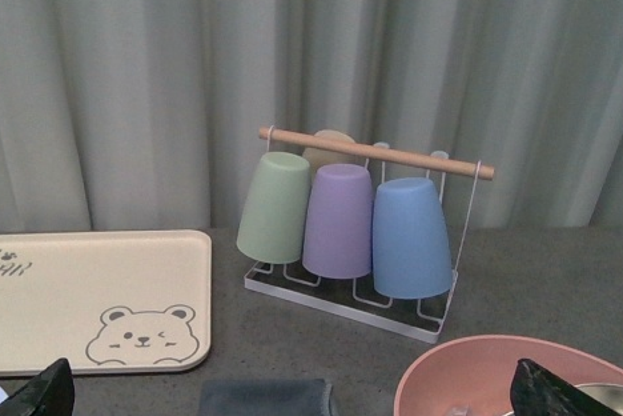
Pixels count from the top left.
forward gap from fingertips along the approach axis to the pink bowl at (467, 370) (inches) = 9.5
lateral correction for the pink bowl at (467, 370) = right
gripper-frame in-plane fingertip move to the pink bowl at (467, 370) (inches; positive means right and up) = [6.8, -8.7]
